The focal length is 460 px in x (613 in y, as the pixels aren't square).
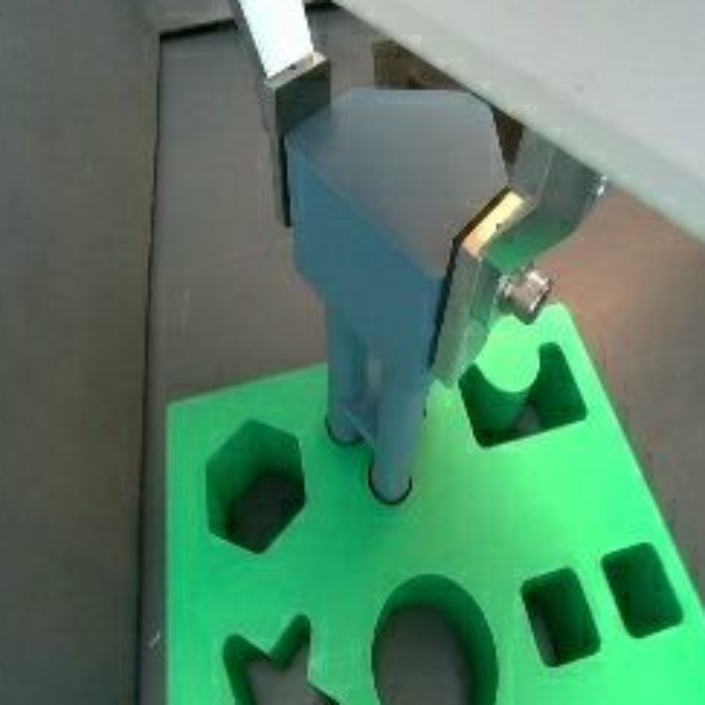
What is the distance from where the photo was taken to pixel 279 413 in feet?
0.791

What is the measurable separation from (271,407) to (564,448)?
0.497 feet

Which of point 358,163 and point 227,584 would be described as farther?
point 227,584

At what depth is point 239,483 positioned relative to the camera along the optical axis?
26.2 centimetres

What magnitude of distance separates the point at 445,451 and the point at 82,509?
19.5 cm

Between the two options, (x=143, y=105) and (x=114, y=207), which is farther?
(x=143, y=105)

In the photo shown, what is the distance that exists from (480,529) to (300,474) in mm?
103

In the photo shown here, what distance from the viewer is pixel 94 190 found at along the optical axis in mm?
330

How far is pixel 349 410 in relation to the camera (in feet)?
0.691

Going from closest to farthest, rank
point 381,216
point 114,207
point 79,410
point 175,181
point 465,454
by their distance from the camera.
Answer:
1. point 381,216
2. point 465,454
3. point 79,410
4. point 114,207
5. point 175,181

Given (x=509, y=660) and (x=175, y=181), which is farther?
(x=175, y=181)

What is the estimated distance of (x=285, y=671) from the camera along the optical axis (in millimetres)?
224

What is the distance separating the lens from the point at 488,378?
0.247 m

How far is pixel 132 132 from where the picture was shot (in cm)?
38.5

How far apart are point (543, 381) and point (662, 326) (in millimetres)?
113

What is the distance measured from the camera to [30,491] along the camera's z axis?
22.4 cm

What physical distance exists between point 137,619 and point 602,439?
0.844ft

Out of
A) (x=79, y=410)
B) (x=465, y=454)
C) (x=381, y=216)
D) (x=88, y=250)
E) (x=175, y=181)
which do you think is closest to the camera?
(x=381, y=216)

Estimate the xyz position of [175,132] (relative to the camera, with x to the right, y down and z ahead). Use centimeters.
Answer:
(-16.6, -15.5, 42.2)

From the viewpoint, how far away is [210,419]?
9.46 inches

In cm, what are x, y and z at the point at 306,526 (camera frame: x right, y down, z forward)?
(-2.2, 6.3, 21.6)

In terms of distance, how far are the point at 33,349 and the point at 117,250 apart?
0.091 metres

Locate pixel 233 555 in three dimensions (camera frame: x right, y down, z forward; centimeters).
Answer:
(-5.6, 7.2, 21.0)
